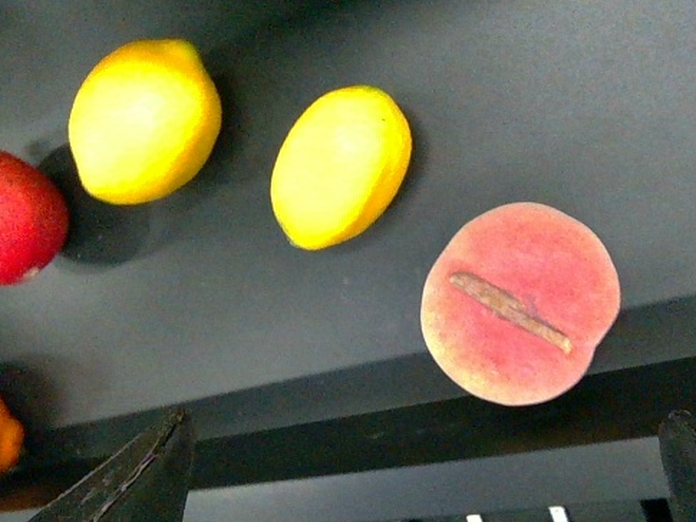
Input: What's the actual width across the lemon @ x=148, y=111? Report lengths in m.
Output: roughly 0.076 m
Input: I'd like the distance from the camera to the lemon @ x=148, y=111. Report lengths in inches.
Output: roughly 10.4 in
